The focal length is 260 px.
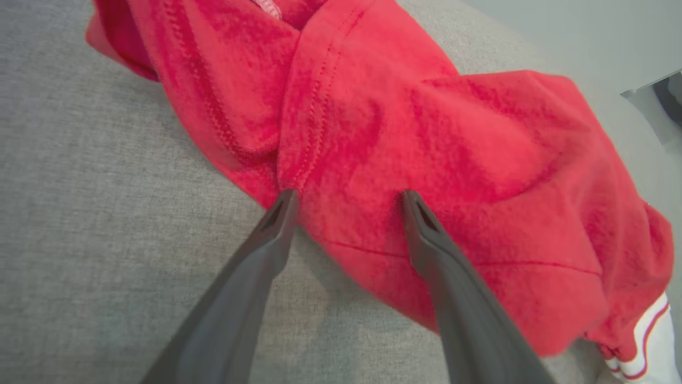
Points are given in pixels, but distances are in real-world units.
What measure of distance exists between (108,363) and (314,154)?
0.336ft

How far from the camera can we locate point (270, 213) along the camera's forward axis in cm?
9.0

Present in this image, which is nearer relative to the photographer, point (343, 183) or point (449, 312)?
point (449, 312)

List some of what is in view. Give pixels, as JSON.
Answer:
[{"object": "red fabric", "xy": [426, 160]}]

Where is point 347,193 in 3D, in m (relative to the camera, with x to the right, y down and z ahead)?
(0.003, 0.004, 0.109)

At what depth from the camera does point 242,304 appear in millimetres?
65

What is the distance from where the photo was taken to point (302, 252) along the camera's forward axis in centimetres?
11.4

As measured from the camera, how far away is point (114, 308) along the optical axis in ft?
0.281

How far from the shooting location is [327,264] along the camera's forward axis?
117 mm

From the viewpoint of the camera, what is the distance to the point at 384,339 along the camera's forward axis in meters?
0.120

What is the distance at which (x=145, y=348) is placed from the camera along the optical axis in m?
0.087

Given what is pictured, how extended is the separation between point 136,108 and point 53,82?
3.1 centimetres

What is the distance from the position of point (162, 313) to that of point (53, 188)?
59 mm

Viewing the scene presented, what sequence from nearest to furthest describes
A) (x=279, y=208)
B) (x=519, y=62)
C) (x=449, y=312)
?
(x=449, y=312)
(x=279, y=208)
(x=519, y=62)

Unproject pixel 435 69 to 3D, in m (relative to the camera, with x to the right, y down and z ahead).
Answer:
(0.056, -0.067, 0.151)

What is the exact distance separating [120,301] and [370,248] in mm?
91

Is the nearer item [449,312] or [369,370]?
[449,312]

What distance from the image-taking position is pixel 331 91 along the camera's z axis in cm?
10.3
